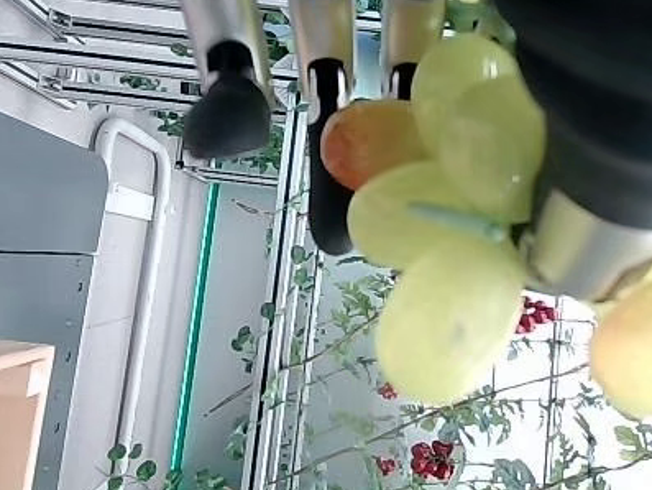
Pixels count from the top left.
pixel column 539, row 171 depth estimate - 7.4 cm
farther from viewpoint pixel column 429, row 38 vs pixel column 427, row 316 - Pixel column 429, row 38
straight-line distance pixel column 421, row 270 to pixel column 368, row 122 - 3.8 cm
